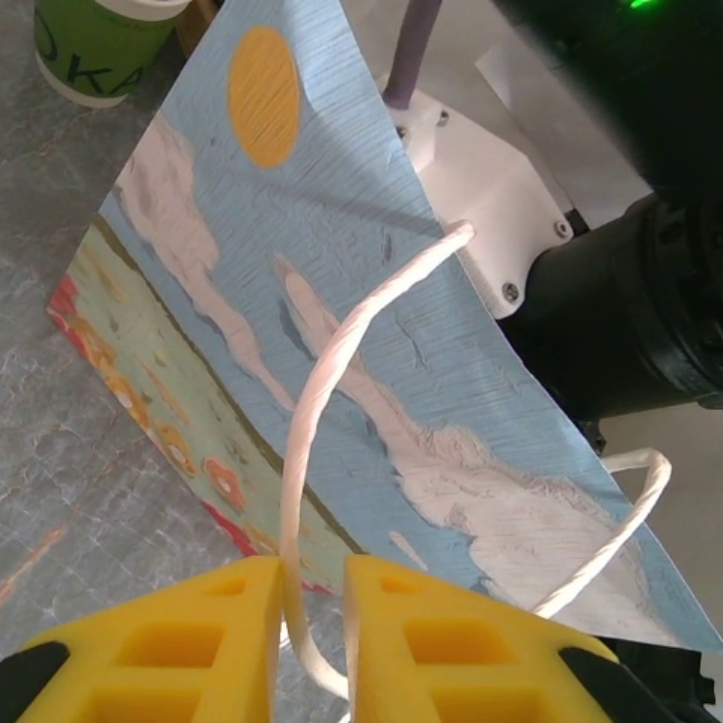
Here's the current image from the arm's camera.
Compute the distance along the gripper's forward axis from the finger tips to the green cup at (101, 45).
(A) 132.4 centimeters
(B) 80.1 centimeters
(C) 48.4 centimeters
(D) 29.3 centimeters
(D)
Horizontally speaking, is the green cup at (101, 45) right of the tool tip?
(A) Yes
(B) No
(B)
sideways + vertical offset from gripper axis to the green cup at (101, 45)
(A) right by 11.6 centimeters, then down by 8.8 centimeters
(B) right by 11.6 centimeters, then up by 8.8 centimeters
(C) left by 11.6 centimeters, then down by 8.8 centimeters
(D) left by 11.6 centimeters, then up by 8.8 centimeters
(D)
